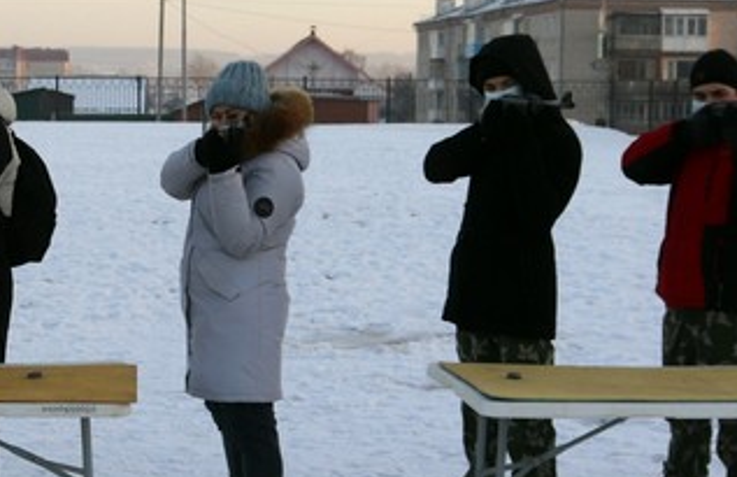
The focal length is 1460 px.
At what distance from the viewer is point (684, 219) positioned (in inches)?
202

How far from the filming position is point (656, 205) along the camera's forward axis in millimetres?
17074

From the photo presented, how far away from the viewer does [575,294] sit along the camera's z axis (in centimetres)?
1189

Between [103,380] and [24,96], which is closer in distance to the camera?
[103,380]

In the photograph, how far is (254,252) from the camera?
15.5ft

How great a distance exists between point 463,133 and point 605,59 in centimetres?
6486

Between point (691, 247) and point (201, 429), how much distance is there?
2.83 metres

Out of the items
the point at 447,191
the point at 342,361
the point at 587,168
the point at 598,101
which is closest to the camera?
the point at 342,361

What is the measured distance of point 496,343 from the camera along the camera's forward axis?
504 cm

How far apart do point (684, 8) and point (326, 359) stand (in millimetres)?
70150

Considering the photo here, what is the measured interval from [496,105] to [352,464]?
2156 millimetres

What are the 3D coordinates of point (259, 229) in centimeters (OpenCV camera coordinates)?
(-35, -3, 466)

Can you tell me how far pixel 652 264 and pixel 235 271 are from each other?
911 cm

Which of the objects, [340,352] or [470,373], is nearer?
[470,373]

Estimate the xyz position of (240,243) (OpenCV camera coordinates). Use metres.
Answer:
(-0.41, 0.01, 4.64)

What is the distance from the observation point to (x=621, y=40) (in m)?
73.6

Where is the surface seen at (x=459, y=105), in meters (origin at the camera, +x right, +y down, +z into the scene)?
(4.79, -7.05, 78.15)

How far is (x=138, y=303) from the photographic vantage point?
11.2 meters

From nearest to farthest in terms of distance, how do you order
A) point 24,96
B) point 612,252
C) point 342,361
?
1. point 342,361
2. point 612,252
3. point 24,96

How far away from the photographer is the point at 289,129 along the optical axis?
4744mm

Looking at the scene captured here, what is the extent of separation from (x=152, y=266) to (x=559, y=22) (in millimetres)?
64973

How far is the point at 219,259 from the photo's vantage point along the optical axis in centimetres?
472

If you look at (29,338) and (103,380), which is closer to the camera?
(103,380)
